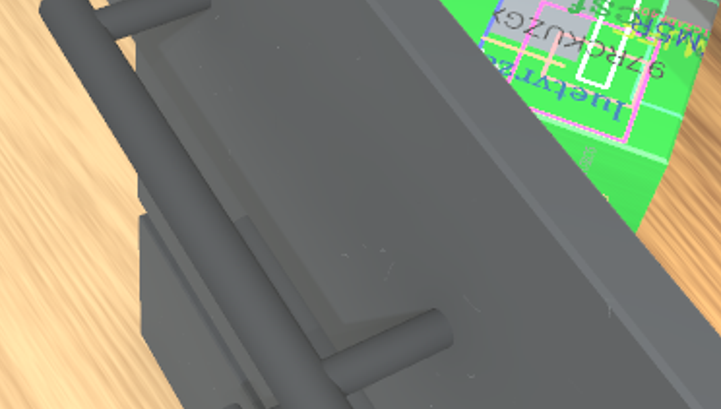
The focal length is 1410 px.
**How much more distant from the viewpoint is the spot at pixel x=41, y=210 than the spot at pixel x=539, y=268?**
548 mm

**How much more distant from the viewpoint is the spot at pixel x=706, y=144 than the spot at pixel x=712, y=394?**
168 mm

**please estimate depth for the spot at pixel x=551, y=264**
224 mm

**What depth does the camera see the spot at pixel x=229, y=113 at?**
329 mm

